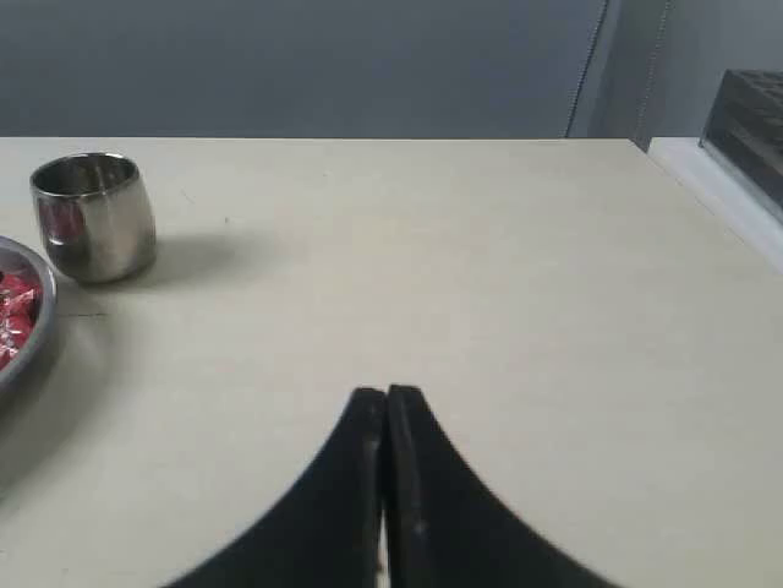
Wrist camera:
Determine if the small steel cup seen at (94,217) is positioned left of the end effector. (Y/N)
Y
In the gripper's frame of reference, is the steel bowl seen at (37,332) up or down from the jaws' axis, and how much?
0.077 metres down
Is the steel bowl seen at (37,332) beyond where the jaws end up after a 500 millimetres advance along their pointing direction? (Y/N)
N
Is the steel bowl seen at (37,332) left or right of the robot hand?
left
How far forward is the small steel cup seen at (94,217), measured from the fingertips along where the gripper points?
approximately 0.286 metres
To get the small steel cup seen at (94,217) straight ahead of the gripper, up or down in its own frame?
down
